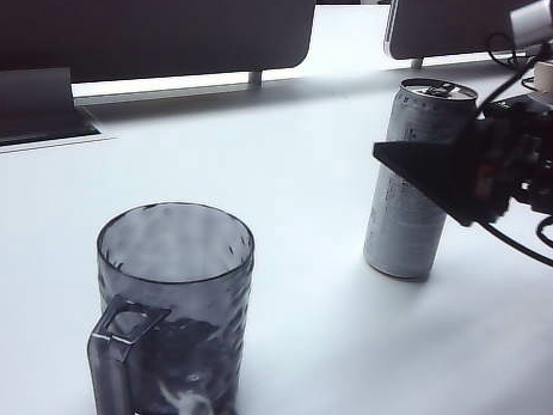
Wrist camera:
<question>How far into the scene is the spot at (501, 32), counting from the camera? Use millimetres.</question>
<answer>About 1153 millimetres.</answer>
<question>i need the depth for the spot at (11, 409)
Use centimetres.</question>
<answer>Estimated at 28 centimetres.</answer>
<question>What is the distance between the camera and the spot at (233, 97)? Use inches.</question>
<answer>About 32 inches.</answer>
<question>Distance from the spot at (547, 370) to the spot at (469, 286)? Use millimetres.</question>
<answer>Around 90 millimetres.</answer>
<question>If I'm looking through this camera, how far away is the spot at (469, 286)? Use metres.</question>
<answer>Around 0.43 metres.</answer>
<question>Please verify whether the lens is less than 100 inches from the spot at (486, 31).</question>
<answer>Yes.</answer>
